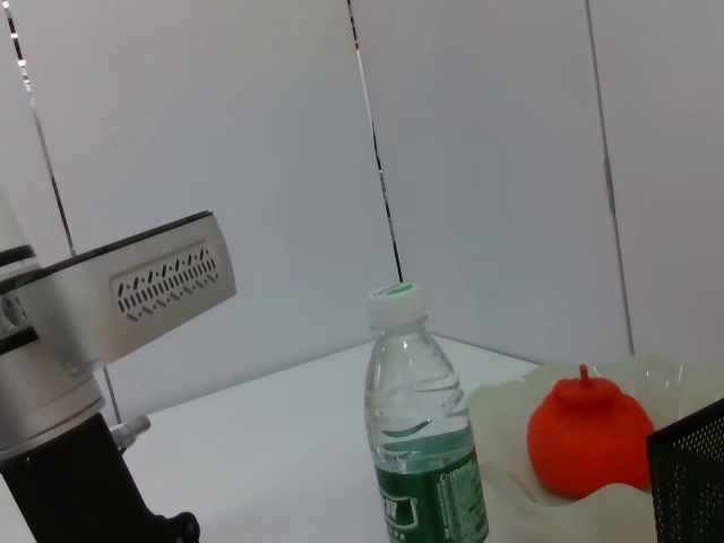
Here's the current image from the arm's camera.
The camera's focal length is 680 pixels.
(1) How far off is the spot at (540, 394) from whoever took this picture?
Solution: 54.2 cm
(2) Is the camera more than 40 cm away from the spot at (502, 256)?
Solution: yes
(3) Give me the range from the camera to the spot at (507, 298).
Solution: 75.9 cm
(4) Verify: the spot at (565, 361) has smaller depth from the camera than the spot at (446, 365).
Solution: no
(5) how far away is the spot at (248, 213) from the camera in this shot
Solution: 87.3 cm
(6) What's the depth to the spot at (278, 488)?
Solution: 56.9 cm
